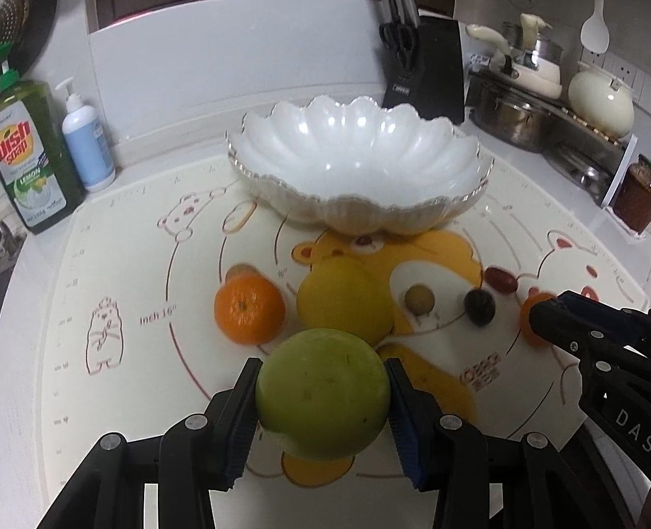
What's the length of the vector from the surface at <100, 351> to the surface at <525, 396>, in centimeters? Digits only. 33.0
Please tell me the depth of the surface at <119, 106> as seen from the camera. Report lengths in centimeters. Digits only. 35.0
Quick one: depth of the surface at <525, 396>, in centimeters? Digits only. 17.1
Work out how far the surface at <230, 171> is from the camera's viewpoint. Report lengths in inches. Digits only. 14.6
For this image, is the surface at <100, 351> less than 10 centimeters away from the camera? No.
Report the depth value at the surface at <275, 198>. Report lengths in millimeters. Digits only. 234
